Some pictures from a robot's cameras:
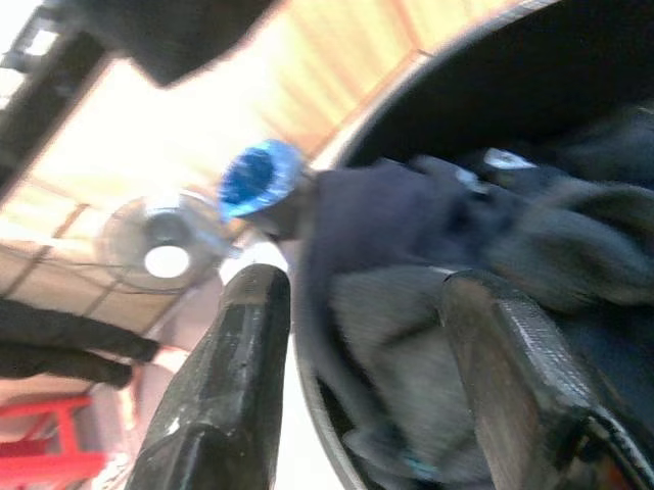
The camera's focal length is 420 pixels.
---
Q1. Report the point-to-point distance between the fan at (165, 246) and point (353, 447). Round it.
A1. 95 cm

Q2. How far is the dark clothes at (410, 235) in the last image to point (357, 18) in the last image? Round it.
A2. 103 cm

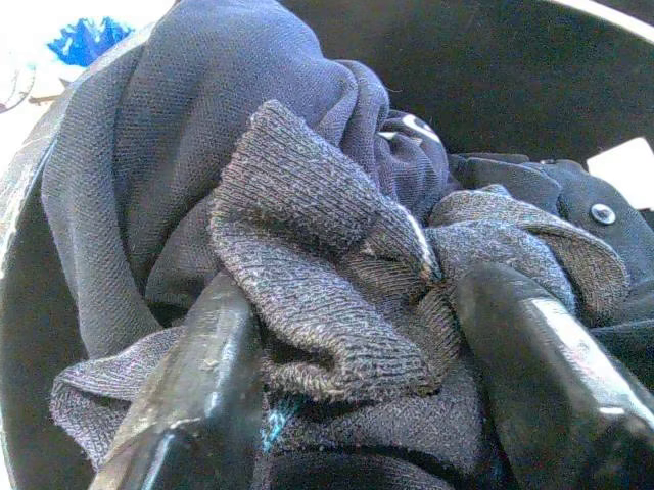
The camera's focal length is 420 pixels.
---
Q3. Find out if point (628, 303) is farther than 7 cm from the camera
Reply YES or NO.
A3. YES

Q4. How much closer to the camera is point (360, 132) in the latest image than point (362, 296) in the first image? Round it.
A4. 3 cm

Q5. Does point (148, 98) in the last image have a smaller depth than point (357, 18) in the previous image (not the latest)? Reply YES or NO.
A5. YES

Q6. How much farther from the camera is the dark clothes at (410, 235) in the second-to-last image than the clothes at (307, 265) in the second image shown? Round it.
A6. 11 cm

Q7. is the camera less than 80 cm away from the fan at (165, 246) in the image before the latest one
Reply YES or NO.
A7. NO

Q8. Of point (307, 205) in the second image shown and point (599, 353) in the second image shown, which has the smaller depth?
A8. Point (599, 353) in the second image shown

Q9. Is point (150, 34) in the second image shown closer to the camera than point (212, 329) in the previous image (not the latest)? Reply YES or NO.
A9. NO

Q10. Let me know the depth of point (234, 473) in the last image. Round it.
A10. 6 cm

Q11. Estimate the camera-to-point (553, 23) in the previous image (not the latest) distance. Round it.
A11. 24 cm

